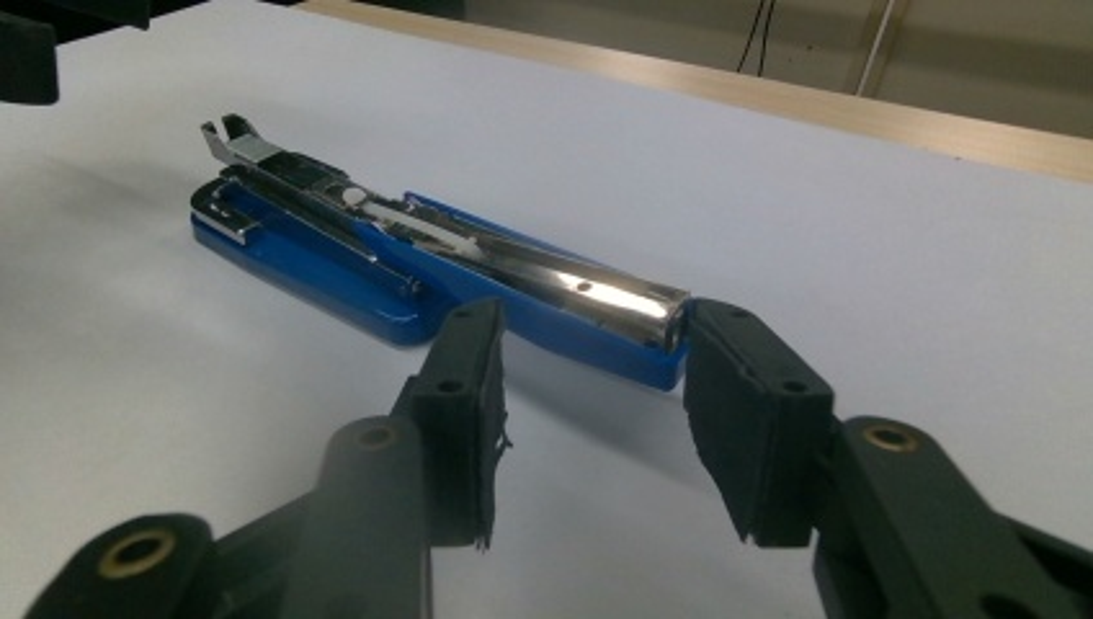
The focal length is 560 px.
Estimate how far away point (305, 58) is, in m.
0.39
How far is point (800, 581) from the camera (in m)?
0.13
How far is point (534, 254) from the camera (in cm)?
16.2
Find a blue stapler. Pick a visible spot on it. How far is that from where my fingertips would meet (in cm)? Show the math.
Where the fingertips would meet: pixel (589, 341), depth ≈ 11.2 cm
Blue stapler: pixel (385, 259), depth ≈ 18.2 cm
Forward = object depth − fingertip depth = 18.2 − 11.2 = 7.0 cm
Right of the fingertips ≈ -6.1 cm
Down from the fingertips ≈ -2.3 cm
Total distance = √(forward² + right² + down²) = √(7.0² + (-6.1)² + (-2.3)²) = 9.6 cm
